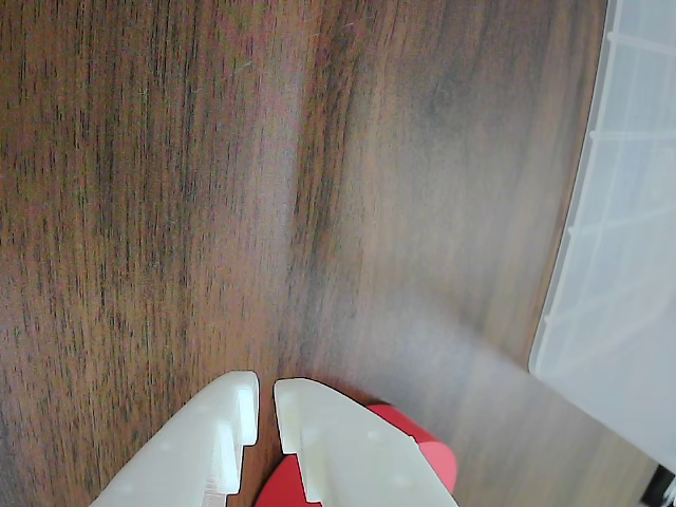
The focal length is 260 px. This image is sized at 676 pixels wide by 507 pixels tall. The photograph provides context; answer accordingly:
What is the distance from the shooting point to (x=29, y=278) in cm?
10.9

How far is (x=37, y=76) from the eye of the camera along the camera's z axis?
0.10 metres

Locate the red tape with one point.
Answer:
(428, 449)

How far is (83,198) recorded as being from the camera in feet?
0.36

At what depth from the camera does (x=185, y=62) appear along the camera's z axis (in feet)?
0.37
